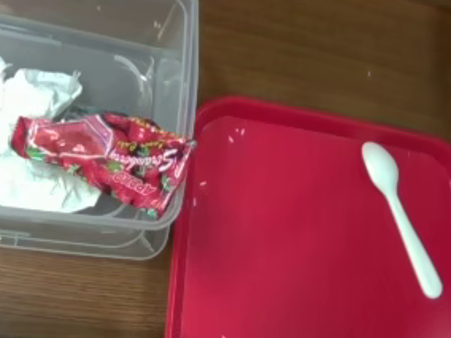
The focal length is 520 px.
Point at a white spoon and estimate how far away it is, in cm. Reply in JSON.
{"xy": [383, 170], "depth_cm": 49.1}
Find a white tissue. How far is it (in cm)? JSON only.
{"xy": [23, 183], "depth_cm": 38.3}
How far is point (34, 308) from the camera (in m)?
0.39
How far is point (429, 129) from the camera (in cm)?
53.3
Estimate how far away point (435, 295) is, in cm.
48.0
